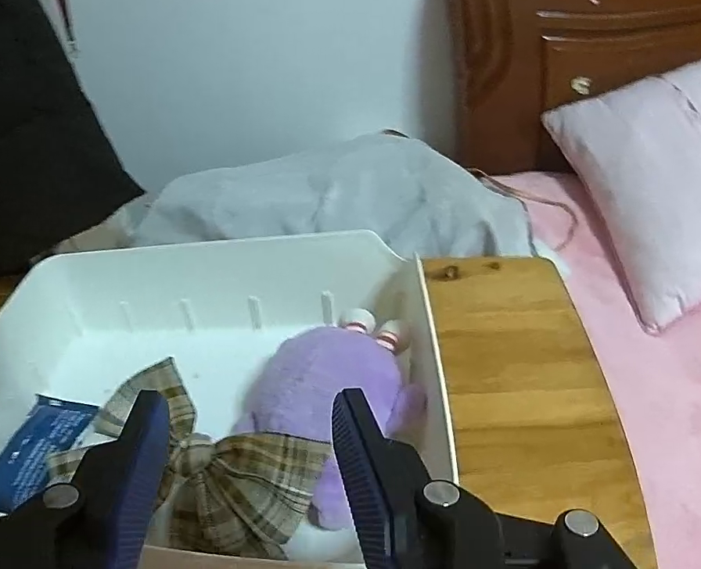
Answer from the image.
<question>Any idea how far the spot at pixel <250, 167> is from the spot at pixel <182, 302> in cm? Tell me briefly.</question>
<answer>Straight line: 36.5 centimeters.</answer>
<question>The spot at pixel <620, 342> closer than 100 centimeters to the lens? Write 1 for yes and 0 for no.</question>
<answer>1</answer>
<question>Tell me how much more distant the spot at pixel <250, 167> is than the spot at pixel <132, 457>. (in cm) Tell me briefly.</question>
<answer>60.9 centimeters farther.</answer>
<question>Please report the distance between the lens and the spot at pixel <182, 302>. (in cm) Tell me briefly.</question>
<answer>About 38.1 centimeters from the camera.</answer>
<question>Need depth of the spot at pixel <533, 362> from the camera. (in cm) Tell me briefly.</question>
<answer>About 35.3 centimeters.</answer>
